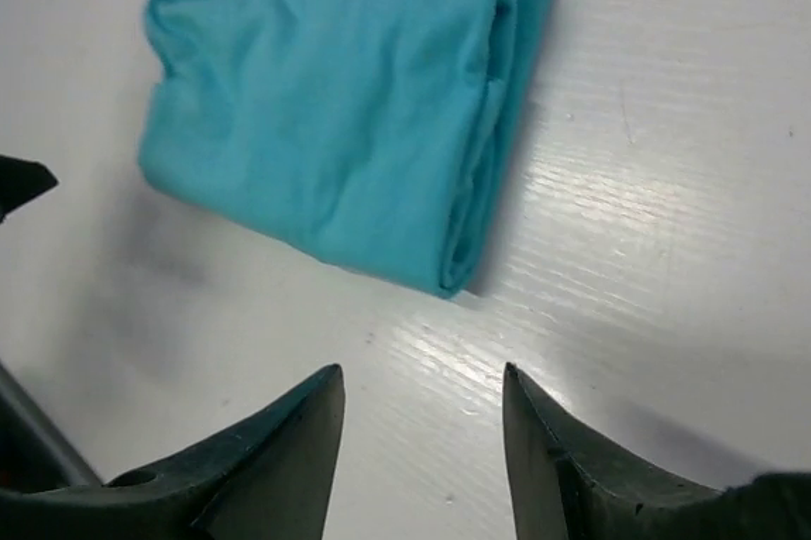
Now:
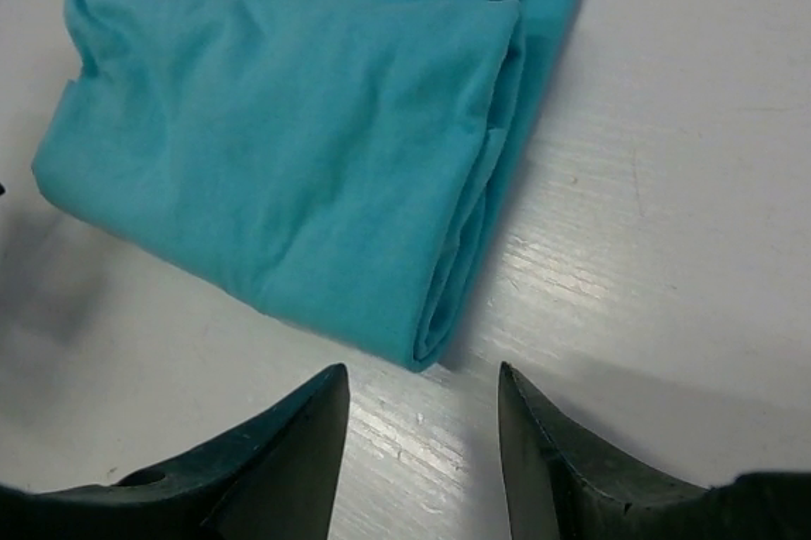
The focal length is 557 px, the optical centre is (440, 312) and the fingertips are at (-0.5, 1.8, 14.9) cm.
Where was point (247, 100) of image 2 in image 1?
[291, 83]
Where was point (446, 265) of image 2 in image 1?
[462, 206]
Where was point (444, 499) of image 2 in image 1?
[479, 403]
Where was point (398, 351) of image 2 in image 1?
[428, 283]
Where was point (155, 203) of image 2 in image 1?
[230, 179]
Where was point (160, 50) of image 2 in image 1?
[220, 47]
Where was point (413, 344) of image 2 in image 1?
[438, 275]
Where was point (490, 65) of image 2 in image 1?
[481, 24]
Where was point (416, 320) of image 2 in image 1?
[439, 256]
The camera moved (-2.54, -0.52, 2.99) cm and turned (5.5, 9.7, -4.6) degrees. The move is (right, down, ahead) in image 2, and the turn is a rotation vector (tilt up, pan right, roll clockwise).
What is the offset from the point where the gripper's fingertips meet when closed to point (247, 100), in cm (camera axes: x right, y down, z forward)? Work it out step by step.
Same point in image 1: (291, 83)
Lens distortion: small
Corrected for the turn = (291, 83) rotated by (-5.5, -9.7, 4.6) degrees = (209, 117)
Parallax in x = 209 − 247 = -38 px
Pixels from centre = 209 − 440 = -231 px
Depth = (focal length × move right − pixels from centre × move ahead) / parallax = (557 × (-2.54) − (-231) × 2.99) / (-38) = (-1414.78 − (-690.69)) / (-38) = -724.09 / (-38) = 19.1 cm
Right of the camera = (x − centre x) × depth / focal length = (247 − 440) × 19.1 / 557 = -6.6 cm
Down from the camera = (y − centre y) × depth / focal length = (100 − 312) × 19.1 / 557 = -7.3 cm
Offset = (right, down, depth) − fingertips = (-6.6, -7.3, 19.1) − (-0.5, 1.8, 14.9) = (-6.1, -9.1, 4.2) cm
Would closing now pinch that exact spot? no
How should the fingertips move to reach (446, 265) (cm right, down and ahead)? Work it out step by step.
Same point in image 1: (462, 206)
Lens distortion: small
Corrected for the turn = (462, 206) rotated by (-5.5, -9.7, 4.6) degrees = (374, 258)
Parallax in x = 374 − 446 = -72 px
Pixels from centre = 374 − 440 = -66 px
Depth = (focal length × move right − pixels from centre × move ahead) / parallax = (557 × (-2.54) − (-66) × 2.99) / (-72) = (-1414.78 − (-197.34)) / (-72) = -1217.44 / (-72) = 16.9 cm
Right of the camera = (x − centre x) × depth / focal length = (446 − 440) × 16.9 / 557 = 0.2 cm
Down from the camera = (y − centre y) × depth / focal length = (265 − 312) × 16.9 / 557 = -1.4 cm
Offset = (right, down, depth) − fingertips = (0.2, -1.4, 16.9) − (-0.5, 1.8, 14.9) = (0.7, -3.2, 2.0) cm
Would closing now pinch that exact spot? no
